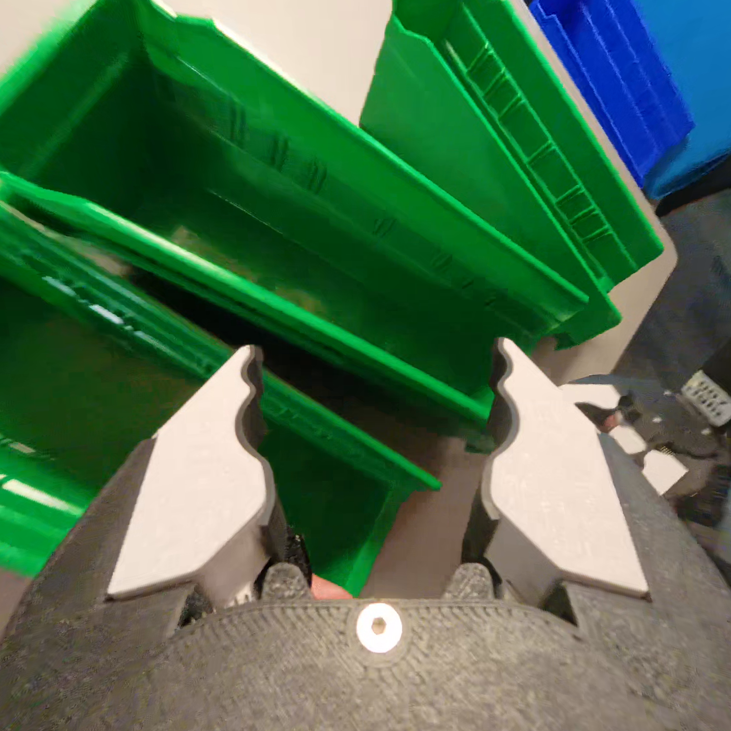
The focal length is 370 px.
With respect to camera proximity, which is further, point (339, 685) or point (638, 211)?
point (638, 211)

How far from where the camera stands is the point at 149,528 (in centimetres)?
6.8

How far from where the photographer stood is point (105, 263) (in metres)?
0.210

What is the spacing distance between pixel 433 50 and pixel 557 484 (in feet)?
0.958

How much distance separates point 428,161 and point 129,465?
32.2cm

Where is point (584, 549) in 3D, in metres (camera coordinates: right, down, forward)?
(0.039, 0.032, 0.061)

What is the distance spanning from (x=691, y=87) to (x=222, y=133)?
2.499ft

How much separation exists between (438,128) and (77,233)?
0.251 m

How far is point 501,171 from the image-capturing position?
10.72 inches

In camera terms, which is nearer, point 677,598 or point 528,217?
point 677,598

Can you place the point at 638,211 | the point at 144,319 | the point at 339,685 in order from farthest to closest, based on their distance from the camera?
1. the point at 638,211
2. the point at 144,319
3. the point at 339,685

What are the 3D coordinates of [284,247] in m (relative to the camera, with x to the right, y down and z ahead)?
(-0.061, -0.089, 0.285)

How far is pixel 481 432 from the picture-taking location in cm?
21.5

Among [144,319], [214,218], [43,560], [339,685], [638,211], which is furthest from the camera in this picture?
[638,211]

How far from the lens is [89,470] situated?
22.2 centimetres

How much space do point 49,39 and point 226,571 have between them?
0.655 ft

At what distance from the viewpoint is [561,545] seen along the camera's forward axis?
0.062m

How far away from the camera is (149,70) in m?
0.199

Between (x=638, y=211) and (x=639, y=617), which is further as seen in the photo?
(x=638, y=211)

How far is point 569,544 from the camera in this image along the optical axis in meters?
0.062

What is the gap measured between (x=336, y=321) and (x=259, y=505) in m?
0.230

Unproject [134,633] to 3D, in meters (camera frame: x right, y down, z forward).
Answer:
(-0.034, 0.039, 0.053)

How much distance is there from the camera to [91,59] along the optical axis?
16.5cm
